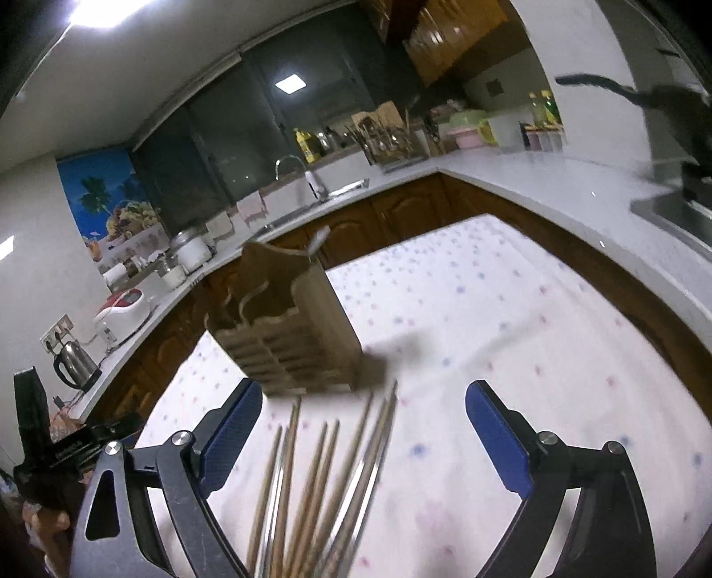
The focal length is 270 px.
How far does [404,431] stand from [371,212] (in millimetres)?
1176

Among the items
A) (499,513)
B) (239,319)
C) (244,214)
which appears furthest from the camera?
(244,214)

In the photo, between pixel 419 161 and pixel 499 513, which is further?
pixel 419 161

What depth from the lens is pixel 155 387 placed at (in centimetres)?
92.1

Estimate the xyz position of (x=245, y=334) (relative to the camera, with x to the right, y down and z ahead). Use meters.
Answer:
(-0.127, 0.032, 0.279)

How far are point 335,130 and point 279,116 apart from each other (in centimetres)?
44.9

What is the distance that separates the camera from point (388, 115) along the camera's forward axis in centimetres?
134.3

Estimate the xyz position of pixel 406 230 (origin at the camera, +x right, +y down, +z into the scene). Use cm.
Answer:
(22.2, -36.5, 130.6)

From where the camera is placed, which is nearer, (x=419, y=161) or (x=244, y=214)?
(x=419, y=161)

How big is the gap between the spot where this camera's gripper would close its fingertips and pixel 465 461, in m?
0.128

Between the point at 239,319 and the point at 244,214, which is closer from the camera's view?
the point at 239,319

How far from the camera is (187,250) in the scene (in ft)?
5.206

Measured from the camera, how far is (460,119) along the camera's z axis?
1275 mm

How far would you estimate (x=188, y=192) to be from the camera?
184.9 cm

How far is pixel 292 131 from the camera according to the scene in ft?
5.391

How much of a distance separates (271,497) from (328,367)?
0.155 meters

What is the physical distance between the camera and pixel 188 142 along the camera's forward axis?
5.362ft

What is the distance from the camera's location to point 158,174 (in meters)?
1.732

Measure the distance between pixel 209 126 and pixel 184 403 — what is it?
86.11 inches

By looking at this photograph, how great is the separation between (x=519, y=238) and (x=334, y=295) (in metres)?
0.331

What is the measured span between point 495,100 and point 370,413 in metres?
1.725

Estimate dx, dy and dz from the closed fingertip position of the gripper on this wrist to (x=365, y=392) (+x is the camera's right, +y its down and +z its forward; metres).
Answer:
(0.002, 0.060, 0.161)

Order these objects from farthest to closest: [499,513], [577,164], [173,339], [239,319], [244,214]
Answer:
[244,214] > [173,339] > [577,164] > [239,319] > [499,513]

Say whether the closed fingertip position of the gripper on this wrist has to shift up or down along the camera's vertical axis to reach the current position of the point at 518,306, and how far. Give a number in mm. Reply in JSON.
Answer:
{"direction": "up", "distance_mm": 35}

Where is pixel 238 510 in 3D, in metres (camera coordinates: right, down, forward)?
(-0.129, 0.214, 0.203)

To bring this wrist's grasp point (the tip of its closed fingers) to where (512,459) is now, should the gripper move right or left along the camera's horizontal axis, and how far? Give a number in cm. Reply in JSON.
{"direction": "right", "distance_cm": 4.4}

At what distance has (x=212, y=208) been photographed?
76.11 inches
